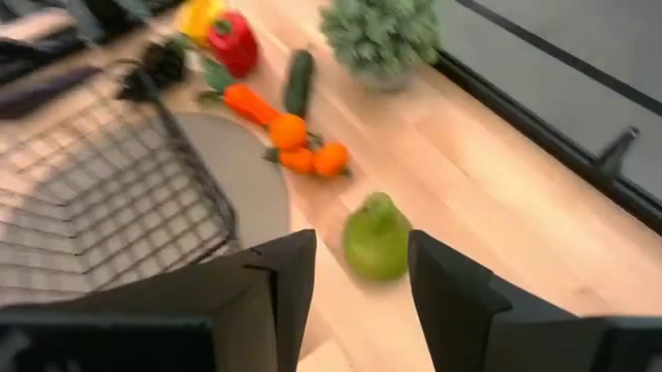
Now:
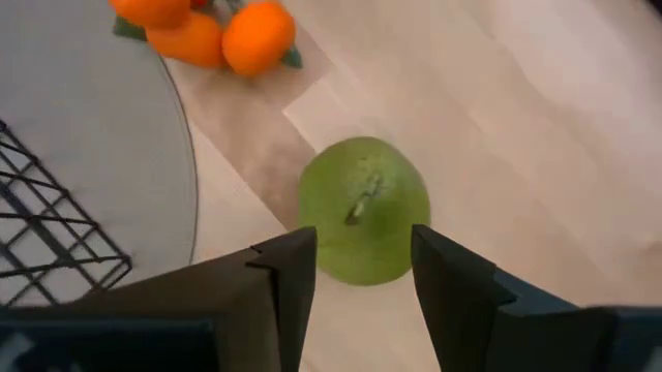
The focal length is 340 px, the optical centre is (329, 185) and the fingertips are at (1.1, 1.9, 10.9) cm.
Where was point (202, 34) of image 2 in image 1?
[305, 156]
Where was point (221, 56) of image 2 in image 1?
[312, 167]
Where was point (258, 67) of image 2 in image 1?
[330, 172]
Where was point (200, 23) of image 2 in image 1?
[305, 151]
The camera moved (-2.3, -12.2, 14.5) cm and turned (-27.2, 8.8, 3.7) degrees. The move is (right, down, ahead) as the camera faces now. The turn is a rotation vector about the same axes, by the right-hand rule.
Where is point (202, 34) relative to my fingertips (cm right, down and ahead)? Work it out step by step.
In image 1: (305, 156)
Lens distortion: small
With the camera's turn undone = (305, 156) rotated by (27.2, -8.8, -3.7) degrees = (233, -28)
Parallax in y = -28 − 34 = -62 px
Pixels from centre = -28 − 185 = -213 px
Depth = (focal length × move down − pixels from centre × move ahead) / parallax = (340 × (-12.2) − (-213) × 14.5) / (-62) = (-4148 − (-3088.5)) / (-62) = -1059.5 / (-62) = 17.1 cm
Right of the camera = (x − centre x) × depth / focal length = (202 − 329) × 17.1 / 340 = -6.4 cm
Down from the camera = (y − centre y) × depth / focal length = (34 − 185) × 17.1 / 340 = -7.6 cm
From the fingertips = (right, down, depth) − fingertips = (-6.4, -7.6, 17.1) − (1.1, 1.9, 10.9) = (-7.5, -9.5, 6.2) cm
Between the fingers? no
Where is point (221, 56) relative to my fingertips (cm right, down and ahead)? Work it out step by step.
In image 1: (312, 167)
Lens distortion: small
With the camera's turn undone = (312, 167) rotated by (27.2, -8.8, -3.7) degrees = (244, -13)
Parallax in y = -13 − 56 = -69 px
Pixels from centre = -13 − 185 = -198 px
Depth = (focal length × move down − pixels from centre × move ahead) / parallax = (340 × (-12.2) − (-198) × 14.5) / (-69) = (-4148 − (-2871)) / (-69) = -1277 / (-69) = 18.5 cm
Right of the camera = (x − centre x) × depth / focal length = (221 − 329) × 18.5 / 340 = -5.9 cm
Down from the camera = (y − centre y) × depth / focal length = (56 − 185) × 18.5 / 340 = -7.0 cm
From the fingertips = (right, down, depth) − fingertips = (-5.9, -7.0, 18.5) − (1.1, 1.9, 10.9) = (-7.0, -8.9, 7.6) cm
Between the fingers? no
